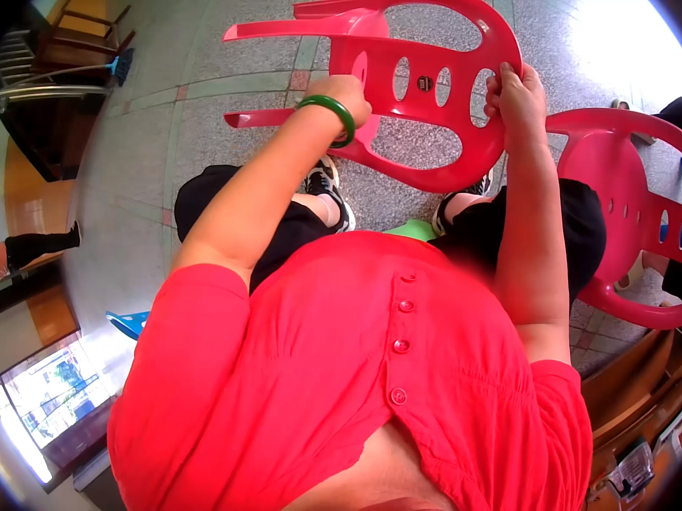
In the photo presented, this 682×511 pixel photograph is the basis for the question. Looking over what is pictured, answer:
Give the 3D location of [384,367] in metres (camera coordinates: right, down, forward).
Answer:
(0.031, 0.078, 0.171)

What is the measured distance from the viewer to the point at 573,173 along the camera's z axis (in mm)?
322

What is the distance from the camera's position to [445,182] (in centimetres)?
39.1

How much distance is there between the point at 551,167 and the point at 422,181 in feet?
0.870

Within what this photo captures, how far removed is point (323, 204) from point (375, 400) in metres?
0.550

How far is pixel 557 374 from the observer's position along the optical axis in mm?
159

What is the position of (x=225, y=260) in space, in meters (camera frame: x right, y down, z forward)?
(-0.111, 0.005, 0.236)

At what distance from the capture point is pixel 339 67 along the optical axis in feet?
1.211

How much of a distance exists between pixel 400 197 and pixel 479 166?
406 mm

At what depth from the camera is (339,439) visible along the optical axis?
0.134 meters

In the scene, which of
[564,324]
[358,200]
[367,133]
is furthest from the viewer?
[358,200]

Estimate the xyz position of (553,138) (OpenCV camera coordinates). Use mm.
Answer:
(618, -339, 515)

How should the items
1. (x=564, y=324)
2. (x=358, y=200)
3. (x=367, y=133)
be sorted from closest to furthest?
(x=564, y=324) < (x=367, y=133) < (x=358, y=200)

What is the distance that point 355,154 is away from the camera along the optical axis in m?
0.649

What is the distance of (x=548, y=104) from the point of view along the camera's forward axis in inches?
19.25

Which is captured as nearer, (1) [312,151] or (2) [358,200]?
(1) [312,151]

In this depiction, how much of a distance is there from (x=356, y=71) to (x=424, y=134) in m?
0.379

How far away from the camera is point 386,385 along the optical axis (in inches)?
6.27

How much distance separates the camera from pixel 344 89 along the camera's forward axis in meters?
0.280

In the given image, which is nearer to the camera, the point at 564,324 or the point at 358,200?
the point at 564,324

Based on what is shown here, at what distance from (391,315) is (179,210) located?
0.410m

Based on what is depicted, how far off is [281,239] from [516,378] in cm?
37.8
